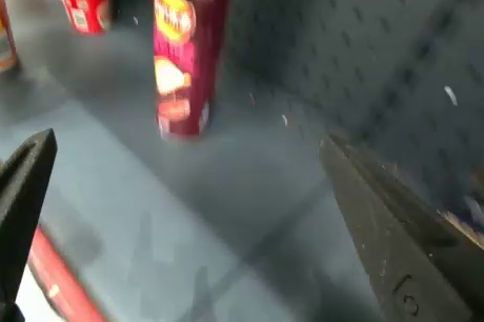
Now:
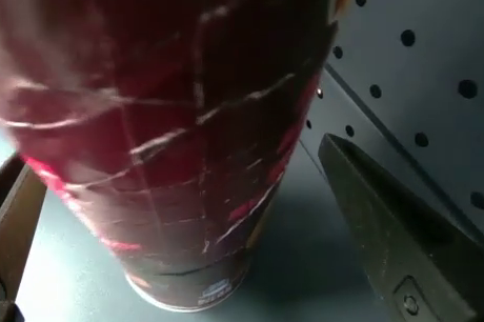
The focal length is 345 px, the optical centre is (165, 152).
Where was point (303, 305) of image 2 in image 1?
[231, 129]
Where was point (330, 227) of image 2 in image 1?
[231, 105]
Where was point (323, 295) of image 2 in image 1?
[237, 125]
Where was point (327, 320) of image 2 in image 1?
[241, 131]
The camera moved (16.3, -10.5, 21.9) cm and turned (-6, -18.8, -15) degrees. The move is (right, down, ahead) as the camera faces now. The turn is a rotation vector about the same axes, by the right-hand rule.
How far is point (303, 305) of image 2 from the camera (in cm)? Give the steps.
Match in image 1: (231, 129)
Lens distortion: small
Corrected for the turn = (231, 129) rotated by (6, 18.8, 15) degrees = (371, 124)
Disparity in y = 124 - 305 = -181 px
Pixels from centre = 124 - 152 = -28 px
Depth = (focal length * move down - pixels from centre * move ahead) / disparity = (345 * (-10.5) - (-28) * 21.9) / (-181) = (-3622.5 - (-613.2)) / (-181) = -3009.3 / (-181) = 16.6 cm
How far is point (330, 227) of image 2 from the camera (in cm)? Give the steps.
Match in image 1: (231, 105)
Lens distortion: small
Corrected for the turn = (231, 105) rotated by (6, 18.8, 15) degrees = (380, 97)
Disparity in y = 97 - 227 = -130 px
Pixels from centre = 97 - 152 = -55 px
Depth = (focal length * move down - pixels from centre * move ahead) / disparity = (345 * (-10.5) - (-55) * 21.9) / (-130) = (-3622.5 - (-1204.5)) / (-130) = -2418 / (-130) = 18.6 cm
